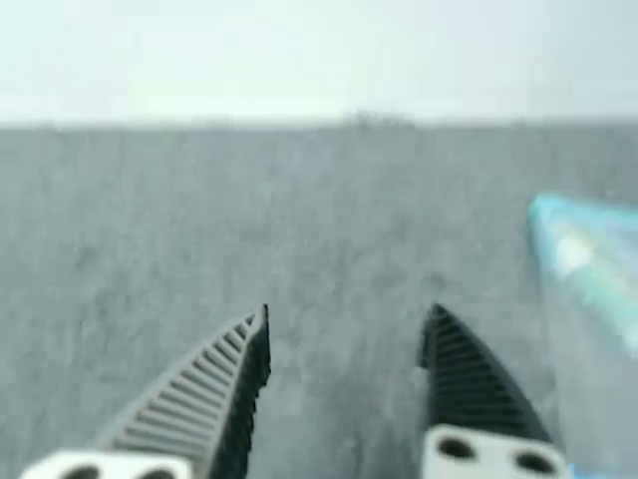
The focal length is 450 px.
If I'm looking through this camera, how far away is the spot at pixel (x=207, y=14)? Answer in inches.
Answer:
14.8in or so.
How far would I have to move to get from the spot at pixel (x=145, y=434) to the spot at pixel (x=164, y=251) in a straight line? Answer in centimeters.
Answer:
I get 20.9cm.
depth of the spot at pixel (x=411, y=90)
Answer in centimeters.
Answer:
Approximately 41.6cm.
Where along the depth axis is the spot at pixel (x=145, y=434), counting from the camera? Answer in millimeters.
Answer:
Maybe 80mm.
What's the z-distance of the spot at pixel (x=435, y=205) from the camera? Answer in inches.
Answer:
Its depth is about 12.2in.
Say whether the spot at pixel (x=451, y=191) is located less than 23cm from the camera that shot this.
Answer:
nope
